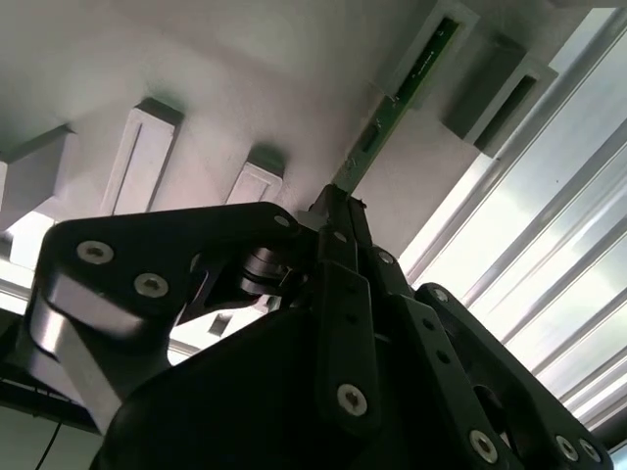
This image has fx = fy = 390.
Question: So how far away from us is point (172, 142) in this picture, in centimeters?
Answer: About 15.9 centimeters

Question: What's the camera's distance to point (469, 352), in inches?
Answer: About 4.2 inches

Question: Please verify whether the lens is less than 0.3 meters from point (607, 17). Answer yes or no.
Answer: Yes

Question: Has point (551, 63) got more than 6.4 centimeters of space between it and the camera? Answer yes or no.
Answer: Yes

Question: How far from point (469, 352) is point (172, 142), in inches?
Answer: About 5.3 inches

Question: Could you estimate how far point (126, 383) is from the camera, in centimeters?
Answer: About 6.6 centimeters

